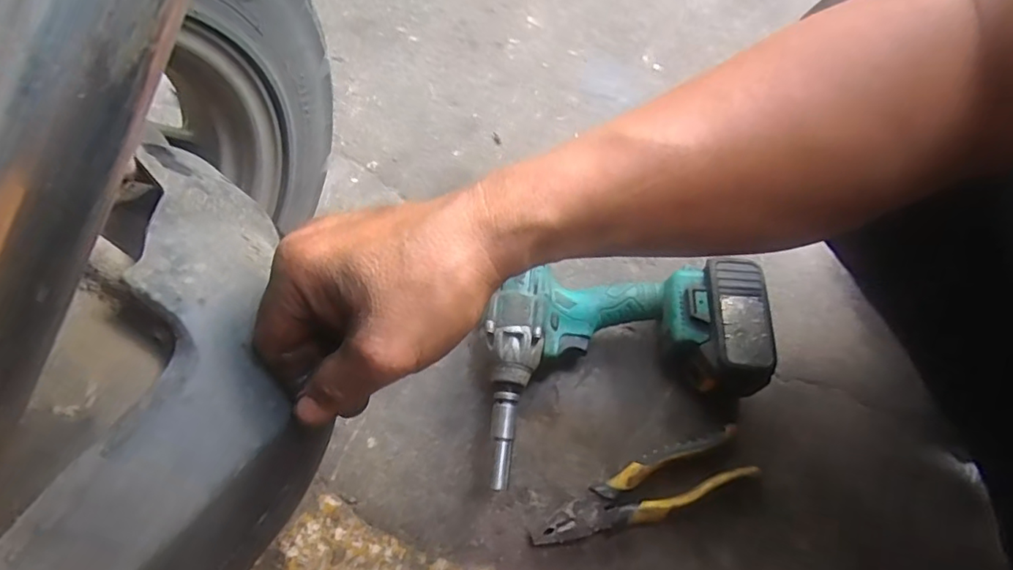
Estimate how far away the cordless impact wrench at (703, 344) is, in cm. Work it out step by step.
Edges: (490, 370), (774, 370)
Real size across the line of sight ≈ 24.8 cm
Size in pixels = 774 - 490 = 284 px
Focal length ≈ 570 px
Distance = focal length · real size / size in pixels = 570 · 24.8 / 284 = 49.8 cm
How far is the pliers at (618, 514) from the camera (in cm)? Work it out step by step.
Edges: (530, 534), (734, 435)
Real size across the line of sight ≈ 19.1 cm
Size in pixels = √((734 - 530)² + (534 - 435)²) = 227 px
Distance = focal length · real size / size in pixels = 570 · 19.1 / 227 = 48.0 cm
